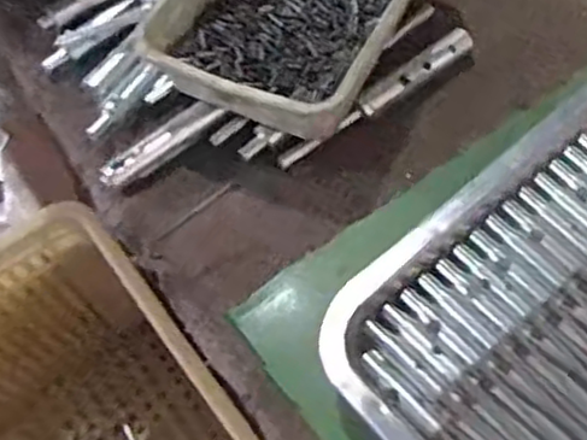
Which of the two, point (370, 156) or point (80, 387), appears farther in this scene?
point (80, 387)

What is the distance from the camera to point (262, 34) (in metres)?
0.496

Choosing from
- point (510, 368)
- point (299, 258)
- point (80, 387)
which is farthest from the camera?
point (80, 387)

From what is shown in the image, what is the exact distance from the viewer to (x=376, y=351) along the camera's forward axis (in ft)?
1.328

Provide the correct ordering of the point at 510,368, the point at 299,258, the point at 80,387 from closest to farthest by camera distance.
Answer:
the point at 510,368, the point at 299,258, the point at 80,387

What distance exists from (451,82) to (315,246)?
5.45 inches

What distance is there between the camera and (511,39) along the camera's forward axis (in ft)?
1.659

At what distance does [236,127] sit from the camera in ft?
1.604

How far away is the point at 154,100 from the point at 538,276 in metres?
0.253

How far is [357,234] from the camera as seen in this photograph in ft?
1.497

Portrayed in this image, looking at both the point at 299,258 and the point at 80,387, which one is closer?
the point at 299,258

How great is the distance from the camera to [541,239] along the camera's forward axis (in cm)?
41.7

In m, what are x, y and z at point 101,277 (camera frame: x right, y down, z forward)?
(-0.214, 0.065, 0.965)

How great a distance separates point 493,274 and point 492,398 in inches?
2.45

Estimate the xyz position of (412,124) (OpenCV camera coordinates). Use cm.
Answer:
(7.3, -5.8, 48.7)

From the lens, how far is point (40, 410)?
39.85 inches

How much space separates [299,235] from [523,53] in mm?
187

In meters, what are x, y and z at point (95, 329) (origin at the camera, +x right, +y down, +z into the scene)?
(-0.225, 0.126, 0.990)

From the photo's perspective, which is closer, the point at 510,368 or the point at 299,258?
the point at 510,368

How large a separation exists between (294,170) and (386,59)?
94 mm

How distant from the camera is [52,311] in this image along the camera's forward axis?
97.3cm

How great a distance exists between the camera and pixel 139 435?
1017mm

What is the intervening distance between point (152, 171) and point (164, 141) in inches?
0.74
